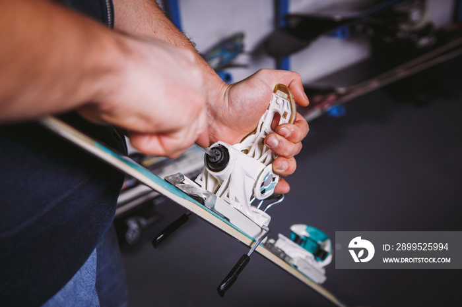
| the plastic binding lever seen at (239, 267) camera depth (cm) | 57.7 |
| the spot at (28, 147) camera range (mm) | 404 |
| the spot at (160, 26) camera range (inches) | 26.0 |
